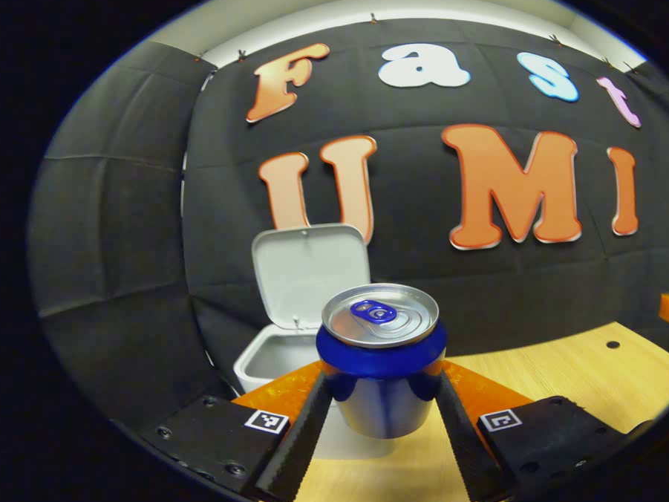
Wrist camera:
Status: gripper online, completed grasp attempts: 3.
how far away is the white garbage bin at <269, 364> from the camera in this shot About 0.368 metres.
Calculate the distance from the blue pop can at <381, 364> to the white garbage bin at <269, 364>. About 0.356 metres, straight-line.
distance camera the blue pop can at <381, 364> About 0.089 metres from the camera.
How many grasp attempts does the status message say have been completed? The status message reports 3 completed grasp attempts.
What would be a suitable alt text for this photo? A robotic gripper holds a blue and silver drink can near a white bin, with large letters on a black backdrop behind.
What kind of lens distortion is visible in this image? Fisheye distortion, with dark rounded corners
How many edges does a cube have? Twelve
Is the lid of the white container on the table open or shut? Open
